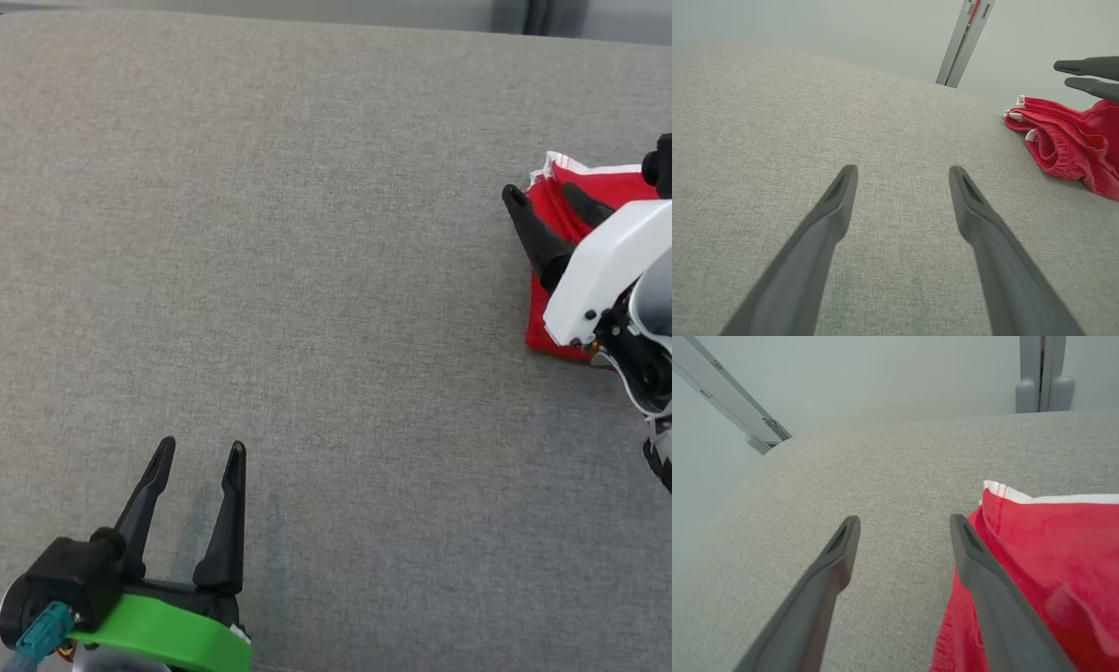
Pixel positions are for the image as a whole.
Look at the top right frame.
### Camera-wise, the point at 1004,79 or the red shorts near 1086,144, which is closer?
A: the point at 1004,79
B: the red shorts near 1086,144
B

### Which sits closer to the camera, the point at 1049,64 or the point at 733,234, in this frame?
A: the point at 733,234
B: the point at 1049,64
A

### Check which of the point at 963,182 and the point at 879,202 is farther from the camera.
A: the point at 879,202
B: the point at 963,182
A

### For this image, determine the depth of the point at 839,162.
A: 8 in
B: 14 in
A

